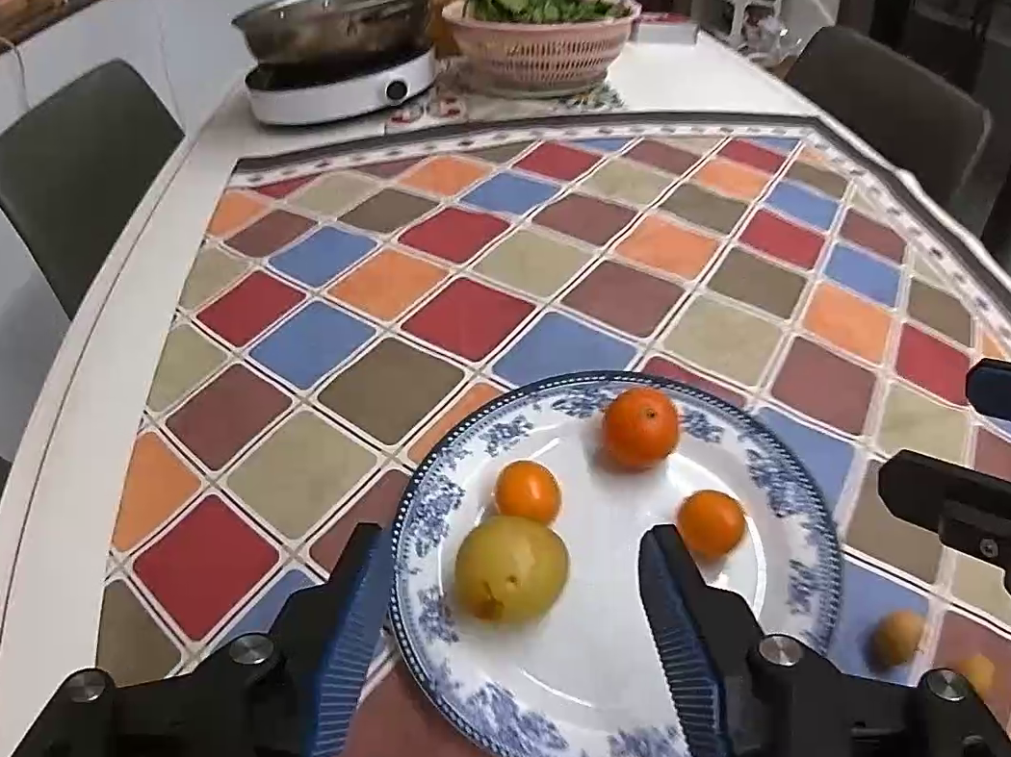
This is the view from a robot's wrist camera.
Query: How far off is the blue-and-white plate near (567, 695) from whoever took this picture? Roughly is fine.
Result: The depth of the blue-and-white plate near (567, 695) is 9 in.
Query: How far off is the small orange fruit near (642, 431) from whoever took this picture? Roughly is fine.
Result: The depth of the small orange fruit near (642, 431) is 11 in.
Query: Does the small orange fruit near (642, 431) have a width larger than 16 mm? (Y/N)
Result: Y
